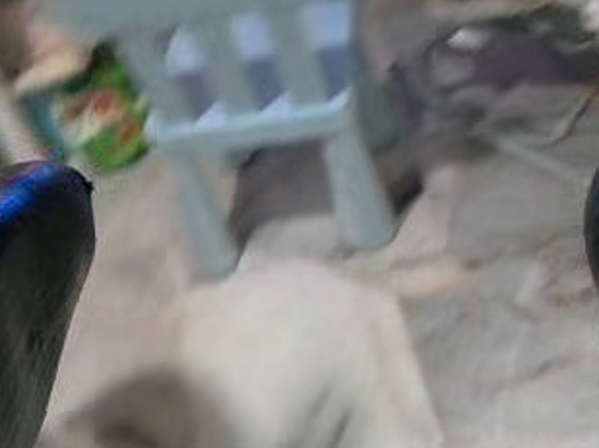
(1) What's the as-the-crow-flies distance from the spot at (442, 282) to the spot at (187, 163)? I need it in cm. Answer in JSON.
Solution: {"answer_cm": 37.7}
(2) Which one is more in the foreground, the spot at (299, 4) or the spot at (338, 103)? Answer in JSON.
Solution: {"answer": "spot at (299, 4)"}
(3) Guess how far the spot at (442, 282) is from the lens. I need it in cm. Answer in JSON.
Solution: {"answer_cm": 107.7}
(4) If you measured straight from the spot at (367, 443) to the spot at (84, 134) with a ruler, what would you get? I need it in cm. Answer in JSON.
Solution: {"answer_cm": 74.5}
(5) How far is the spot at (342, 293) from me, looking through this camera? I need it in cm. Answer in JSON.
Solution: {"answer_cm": 110.3}
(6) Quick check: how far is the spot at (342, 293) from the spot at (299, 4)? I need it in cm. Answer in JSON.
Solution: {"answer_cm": 42.9}
